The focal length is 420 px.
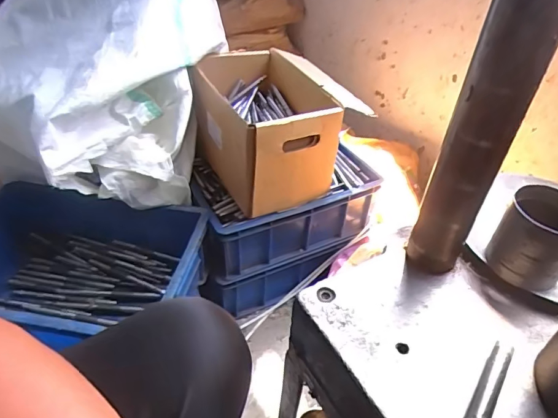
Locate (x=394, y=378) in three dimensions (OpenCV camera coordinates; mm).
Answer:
(112, 165, 396)

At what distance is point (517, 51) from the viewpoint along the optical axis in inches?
13.16

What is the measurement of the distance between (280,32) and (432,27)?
0.557m

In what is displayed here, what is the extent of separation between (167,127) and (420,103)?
2.536 ft

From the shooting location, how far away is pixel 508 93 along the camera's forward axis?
14.03 inches

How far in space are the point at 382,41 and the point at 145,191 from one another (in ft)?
2.759

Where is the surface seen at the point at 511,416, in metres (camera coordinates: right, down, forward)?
(0.215, 0.193, 0.369)

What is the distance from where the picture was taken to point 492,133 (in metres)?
0.382

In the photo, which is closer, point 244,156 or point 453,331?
point 453,331

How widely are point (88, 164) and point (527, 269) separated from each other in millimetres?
613

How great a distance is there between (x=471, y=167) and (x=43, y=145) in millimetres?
553

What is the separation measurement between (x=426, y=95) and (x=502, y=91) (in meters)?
0.868

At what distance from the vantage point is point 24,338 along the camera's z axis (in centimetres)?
33.2

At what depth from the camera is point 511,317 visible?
45.7cm

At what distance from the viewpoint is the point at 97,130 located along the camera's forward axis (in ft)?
2.174

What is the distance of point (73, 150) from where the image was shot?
63.5cm

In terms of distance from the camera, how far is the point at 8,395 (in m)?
0.288

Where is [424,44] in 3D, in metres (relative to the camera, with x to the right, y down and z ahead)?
(0.391, -0.442, 1.102)

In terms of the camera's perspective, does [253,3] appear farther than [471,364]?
Yes

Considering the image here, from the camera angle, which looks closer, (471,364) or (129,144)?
(471,364)

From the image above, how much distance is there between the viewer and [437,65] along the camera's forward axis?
3.636ft

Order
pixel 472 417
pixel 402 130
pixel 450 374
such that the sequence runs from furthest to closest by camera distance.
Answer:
1. pixel 402 130
2. pixel 450 374
3. pixel 472 417

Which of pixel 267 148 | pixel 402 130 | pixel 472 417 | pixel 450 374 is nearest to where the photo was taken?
pixel 472 417
